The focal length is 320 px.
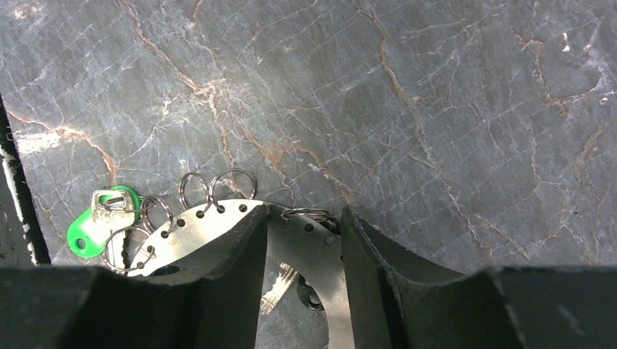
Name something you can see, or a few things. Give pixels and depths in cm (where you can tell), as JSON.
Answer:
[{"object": "keyring", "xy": [196, 229]}, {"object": "green-headed key", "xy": [91, 229], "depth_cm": 16.8}, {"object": "silver key blade", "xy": [280, 291], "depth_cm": 16.8}]

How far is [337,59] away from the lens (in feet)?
0.51

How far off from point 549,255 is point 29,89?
284 millimetres

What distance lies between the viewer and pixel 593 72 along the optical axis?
5.95 inches

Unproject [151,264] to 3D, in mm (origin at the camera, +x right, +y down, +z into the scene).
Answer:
(-83, 47, 167)

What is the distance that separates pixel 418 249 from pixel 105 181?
0.17m

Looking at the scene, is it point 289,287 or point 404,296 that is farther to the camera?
point 289,287

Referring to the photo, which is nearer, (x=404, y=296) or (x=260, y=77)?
(x=404, y=296)

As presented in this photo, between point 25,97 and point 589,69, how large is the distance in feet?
0.94

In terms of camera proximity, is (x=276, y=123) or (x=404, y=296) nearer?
(x=404, y=296)

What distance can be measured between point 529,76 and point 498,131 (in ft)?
0.10

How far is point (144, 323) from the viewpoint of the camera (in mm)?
42

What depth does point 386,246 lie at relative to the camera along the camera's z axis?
3.71 inches

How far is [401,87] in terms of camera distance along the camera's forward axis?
0.16 metres

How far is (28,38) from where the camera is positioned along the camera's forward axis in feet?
0.53

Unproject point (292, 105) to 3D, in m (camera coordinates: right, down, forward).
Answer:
(-0.007, -0.036, 0.159)

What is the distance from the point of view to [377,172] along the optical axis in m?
0.16

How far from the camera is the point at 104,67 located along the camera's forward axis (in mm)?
162
